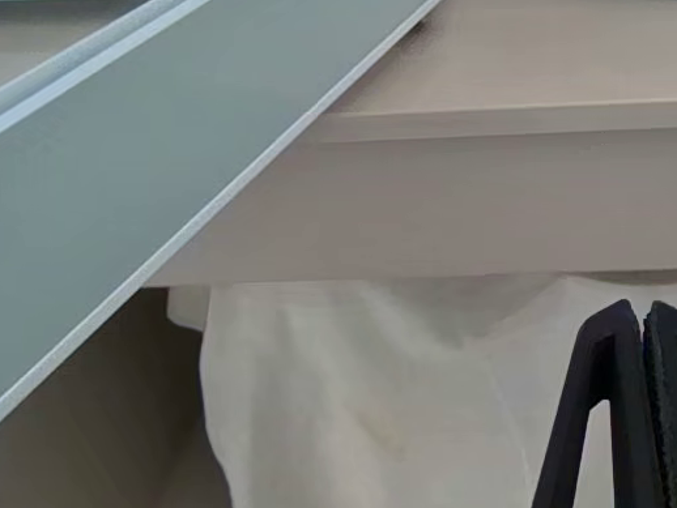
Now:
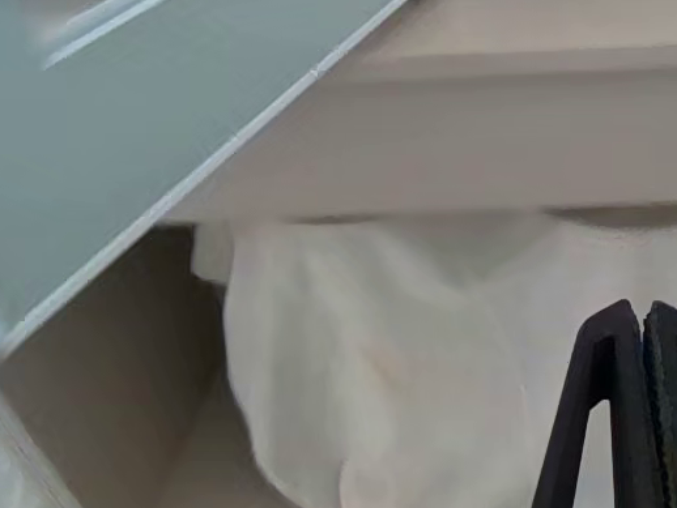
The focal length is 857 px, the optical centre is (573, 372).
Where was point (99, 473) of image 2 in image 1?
out of view
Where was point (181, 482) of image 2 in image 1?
out of view
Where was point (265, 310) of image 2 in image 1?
[244, 365]
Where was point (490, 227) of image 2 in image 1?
[487, 279]
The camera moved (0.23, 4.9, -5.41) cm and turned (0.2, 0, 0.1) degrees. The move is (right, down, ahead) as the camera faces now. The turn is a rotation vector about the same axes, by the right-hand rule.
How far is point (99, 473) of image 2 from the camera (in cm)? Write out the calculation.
In image 1: out of view, so can't triangulate
Depth by eye ≈ 78.4 cm
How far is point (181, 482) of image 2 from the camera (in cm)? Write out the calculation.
In image 1: out of view, so can't triangulate
Depth by eye ≈ 88.8 cm
